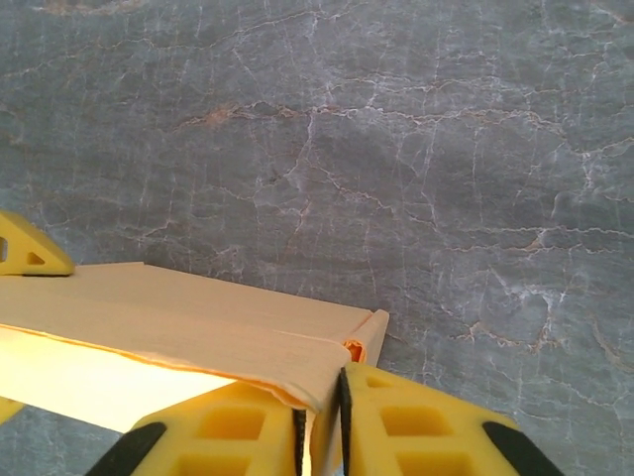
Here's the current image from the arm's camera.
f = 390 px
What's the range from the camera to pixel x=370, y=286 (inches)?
8.2
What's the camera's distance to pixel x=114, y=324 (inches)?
3.9
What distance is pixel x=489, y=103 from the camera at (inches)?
8.1
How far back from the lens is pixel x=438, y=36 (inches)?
8.6
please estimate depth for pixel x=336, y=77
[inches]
9.0
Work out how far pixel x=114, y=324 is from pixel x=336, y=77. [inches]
7.3
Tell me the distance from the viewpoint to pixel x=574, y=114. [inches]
7.7
